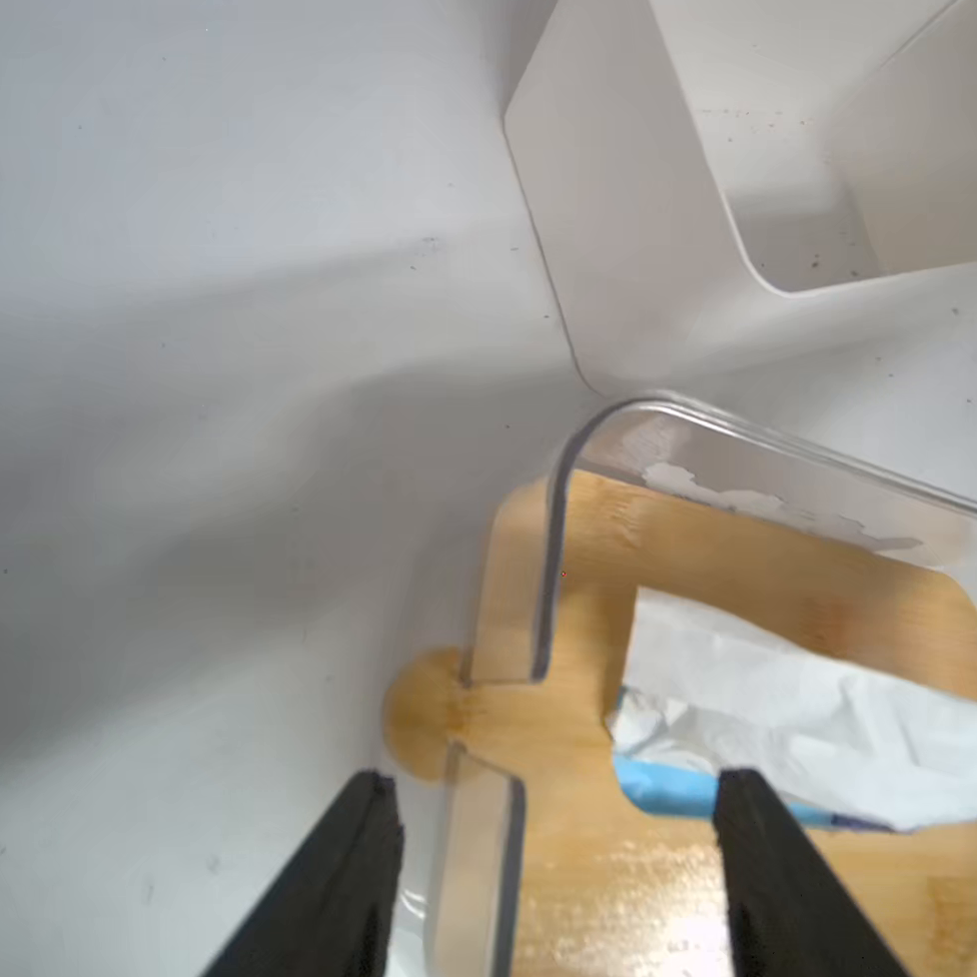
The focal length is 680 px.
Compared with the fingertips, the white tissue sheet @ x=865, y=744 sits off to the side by 5.4 cm to the right.
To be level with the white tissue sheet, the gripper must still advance 2.1 cm.
